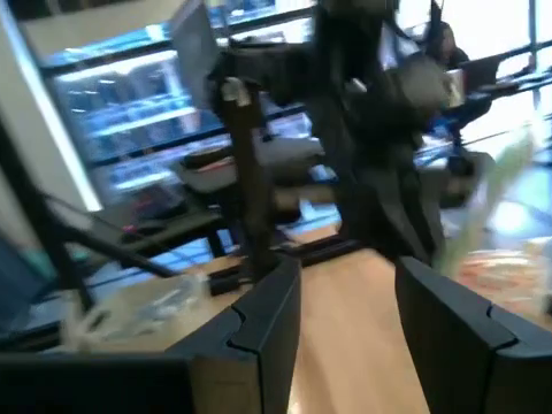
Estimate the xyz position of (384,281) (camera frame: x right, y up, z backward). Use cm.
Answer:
(19.9, -13.5, -66.2)

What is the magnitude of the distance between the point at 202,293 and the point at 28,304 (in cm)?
297.1

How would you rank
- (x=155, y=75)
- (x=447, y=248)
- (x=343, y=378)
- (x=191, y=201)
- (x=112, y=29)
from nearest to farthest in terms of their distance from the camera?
(x=447, y=248)
(x=343, y=378)
(x=191, y=201)
(x=112, y=29)
(x=155, y=75)

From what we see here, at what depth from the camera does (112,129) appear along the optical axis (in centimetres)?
362.2

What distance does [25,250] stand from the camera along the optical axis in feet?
11.217

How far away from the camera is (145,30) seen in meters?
3.291

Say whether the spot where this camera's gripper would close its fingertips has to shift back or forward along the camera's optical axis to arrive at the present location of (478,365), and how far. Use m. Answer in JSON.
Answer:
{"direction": "back", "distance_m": 0.049}

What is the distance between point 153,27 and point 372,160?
11.672ft

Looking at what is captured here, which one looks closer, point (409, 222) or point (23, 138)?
point (409, 222)

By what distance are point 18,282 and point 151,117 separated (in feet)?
5.606

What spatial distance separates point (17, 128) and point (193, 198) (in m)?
2.853

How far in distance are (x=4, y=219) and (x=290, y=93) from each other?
3875 millimetres

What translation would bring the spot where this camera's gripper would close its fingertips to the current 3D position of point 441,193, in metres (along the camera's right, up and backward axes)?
(0.098, 0.028, -0.153)

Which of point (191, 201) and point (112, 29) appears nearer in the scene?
point (191, 201)

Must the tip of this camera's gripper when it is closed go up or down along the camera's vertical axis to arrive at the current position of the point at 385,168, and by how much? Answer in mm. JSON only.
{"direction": "up", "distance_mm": 46}

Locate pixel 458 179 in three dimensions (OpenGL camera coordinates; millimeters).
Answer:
(140, 21, -272)

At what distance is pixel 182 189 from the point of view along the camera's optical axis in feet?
4.326

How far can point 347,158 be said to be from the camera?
0.261 meters

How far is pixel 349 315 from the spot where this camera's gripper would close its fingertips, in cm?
53.0

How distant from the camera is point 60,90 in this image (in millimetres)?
3474

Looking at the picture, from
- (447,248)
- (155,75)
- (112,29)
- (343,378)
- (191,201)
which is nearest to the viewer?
(447,248)

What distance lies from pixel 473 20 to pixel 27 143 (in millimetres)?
4141

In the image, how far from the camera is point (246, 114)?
0.585m

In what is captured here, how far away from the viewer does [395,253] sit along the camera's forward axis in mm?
235

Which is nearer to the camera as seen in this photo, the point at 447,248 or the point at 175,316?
the point at 447,248

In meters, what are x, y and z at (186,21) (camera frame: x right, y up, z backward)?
(-0.272, 0.577, -1.188)

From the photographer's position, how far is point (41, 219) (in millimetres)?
697
